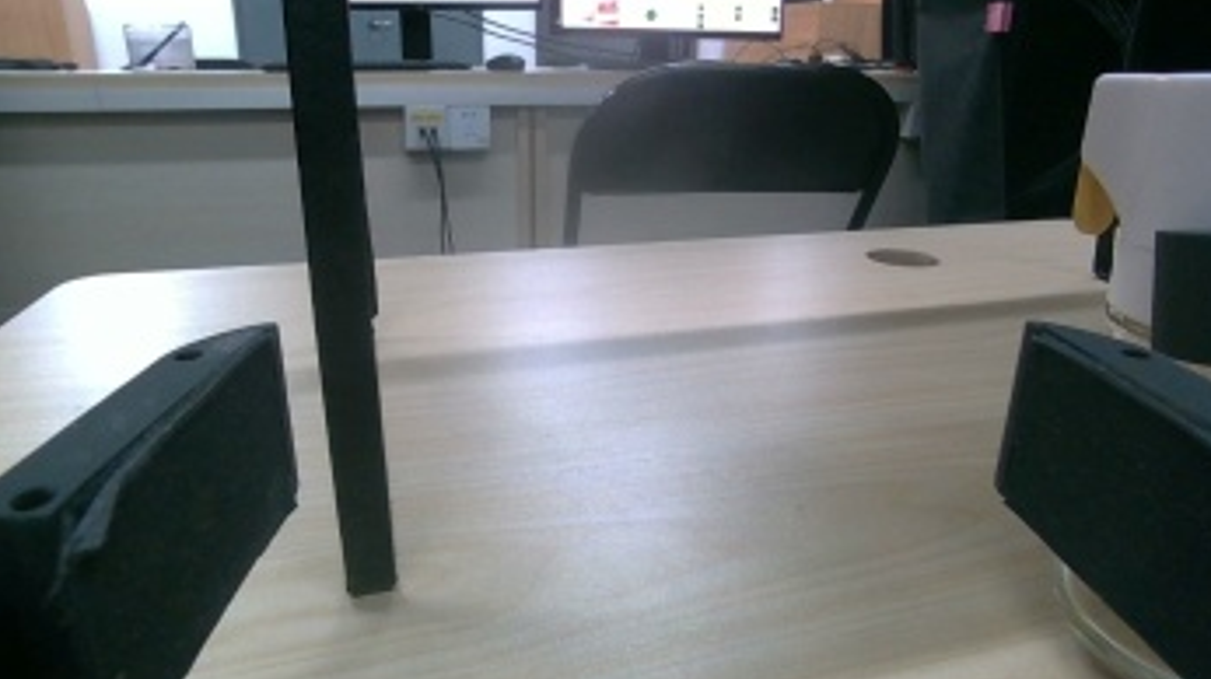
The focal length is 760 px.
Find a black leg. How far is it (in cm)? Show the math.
Location: (337, 232)
Edge pixels: (307, 240), (370, 234)
Apparent size = sqrt((370 - 307)**2 + (240 - 234)**2) = 63 px
True size ~ 1.4 cm
Depth = focal length * true size / apparent size = 760 * 1.4 / 63 = 16.9 cm
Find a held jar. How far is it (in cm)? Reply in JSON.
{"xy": [1202, 162], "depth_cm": 13.7}
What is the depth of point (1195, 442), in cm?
6.4
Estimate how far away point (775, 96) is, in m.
0.930
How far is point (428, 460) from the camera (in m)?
0.268
